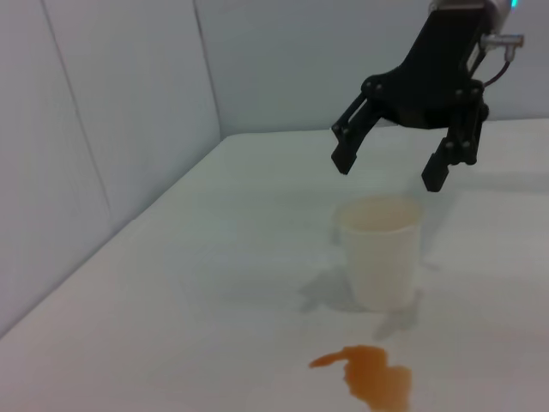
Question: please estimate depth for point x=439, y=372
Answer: about 37.1 centimeters

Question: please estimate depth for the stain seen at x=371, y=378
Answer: about 37.4 centimeters

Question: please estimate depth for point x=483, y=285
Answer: about 45.9 centimeters

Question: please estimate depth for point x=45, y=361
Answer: about 43.4 centimeters

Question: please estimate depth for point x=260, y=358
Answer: about 40.7 centimeters

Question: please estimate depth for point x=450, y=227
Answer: about 55.7 centimeters

